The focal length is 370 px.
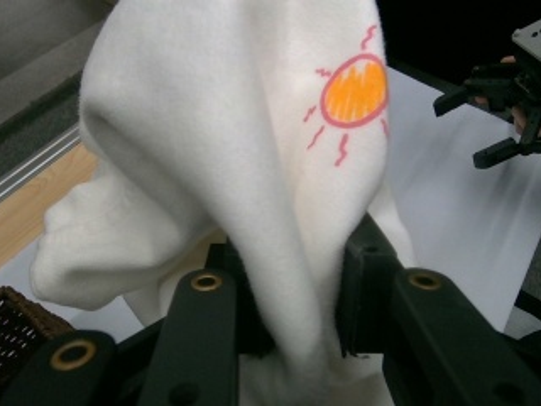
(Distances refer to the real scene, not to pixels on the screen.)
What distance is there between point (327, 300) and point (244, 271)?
2.2cm

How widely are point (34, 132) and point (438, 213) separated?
52.98 inches

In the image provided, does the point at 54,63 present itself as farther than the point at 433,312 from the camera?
Yes

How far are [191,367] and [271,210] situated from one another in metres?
0.033

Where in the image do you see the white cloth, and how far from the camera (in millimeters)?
[237,159], 71 millimeters

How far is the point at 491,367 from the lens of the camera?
5.2cm

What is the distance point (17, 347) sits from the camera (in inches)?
13.21

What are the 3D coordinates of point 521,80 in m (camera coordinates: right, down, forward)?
(0.270, -0.132, 0.402)

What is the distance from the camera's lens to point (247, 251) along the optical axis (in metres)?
0.074

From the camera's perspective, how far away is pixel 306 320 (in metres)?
0.076

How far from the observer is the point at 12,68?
142.0 cm

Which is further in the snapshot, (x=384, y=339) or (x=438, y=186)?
(x=438, y=186)

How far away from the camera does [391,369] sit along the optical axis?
3.04 inches

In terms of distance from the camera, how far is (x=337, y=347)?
8.8 centimetres

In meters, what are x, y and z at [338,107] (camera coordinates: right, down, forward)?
(0.015, -0.021, 0.083)

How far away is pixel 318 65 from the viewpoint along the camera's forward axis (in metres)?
0.085

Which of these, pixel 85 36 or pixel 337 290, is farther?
pixel 85 36

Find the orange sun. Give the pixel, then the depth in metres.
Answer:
(355, 92), 0.082 metres

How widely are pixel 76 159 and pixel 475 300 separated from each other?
554 mm
